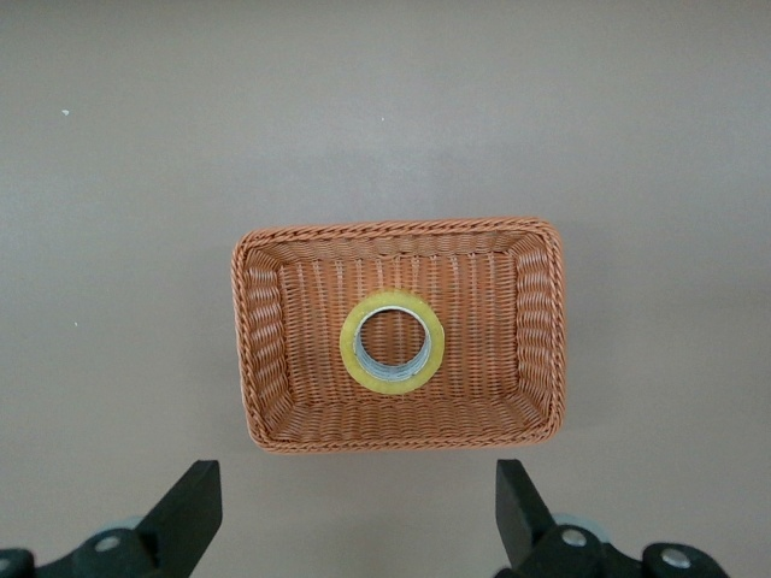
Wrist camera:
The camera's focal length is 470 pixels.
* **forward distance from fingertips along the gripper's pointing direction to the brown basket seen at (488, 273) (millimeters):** 384
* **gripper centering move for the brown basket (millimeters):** 125 right, 52 up
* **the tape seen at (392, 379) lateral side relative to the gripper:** right
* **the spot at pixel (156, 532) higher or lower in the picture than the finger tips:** lower
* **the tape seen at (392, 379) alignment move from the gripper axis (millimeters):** 13 right, 63 down
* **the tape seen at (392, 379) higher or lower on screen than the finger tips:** higher
